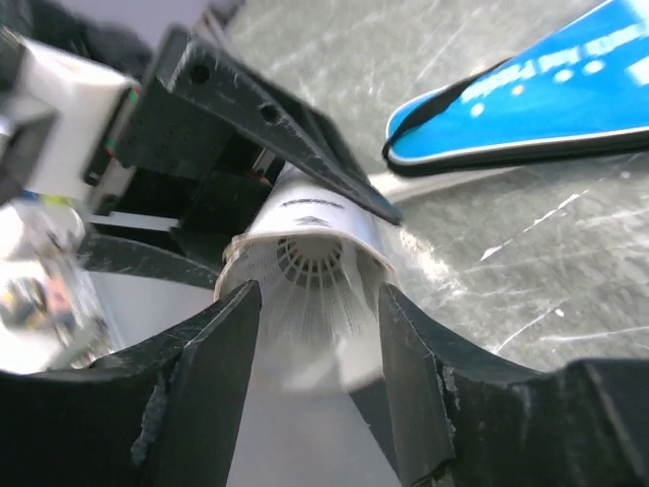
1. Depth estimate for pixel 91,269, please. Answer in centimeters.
17.6 centimeters
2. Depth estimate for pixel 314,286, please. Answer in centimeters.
18.0 centimeters
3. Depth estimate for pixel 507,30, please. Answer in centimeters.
42.0 centimeters
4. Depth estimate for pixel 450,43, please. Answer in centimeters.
44.8 centimeters
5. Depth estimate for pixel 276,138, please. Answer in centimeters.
17.5 centimeters
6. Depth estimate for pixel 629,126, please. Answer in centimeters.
31.3 centimeters
